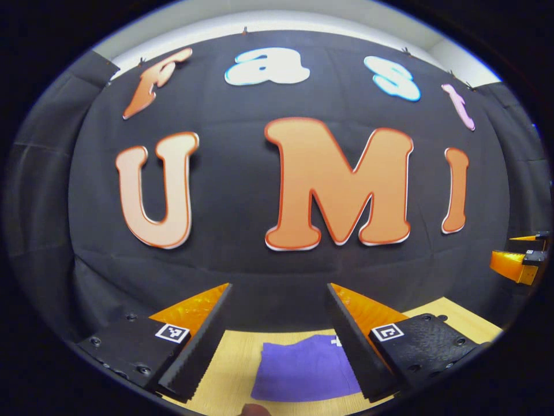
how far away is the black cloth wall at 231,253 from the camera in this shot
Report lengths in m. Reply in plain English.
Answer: The z-distance from the camera to the black cloth wall at 231,253 is 0.367 m.
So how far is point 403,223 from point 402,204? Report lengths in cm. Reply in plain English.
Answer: distance from point 403,223 to point 402,204 is roughly 5.1 cm
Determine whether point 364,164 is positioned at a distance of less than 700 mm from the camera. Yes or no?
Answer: yes
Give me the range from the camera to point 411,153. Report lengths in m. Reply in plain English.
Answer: The distance between the lens and point 411,153 is 0.344 m.
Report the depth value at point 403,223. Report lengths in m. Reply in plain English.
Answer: Point 403,223 lies at roughly 0.351 m from the camera.
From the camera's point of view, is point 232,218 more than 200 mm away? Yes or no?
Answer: yes
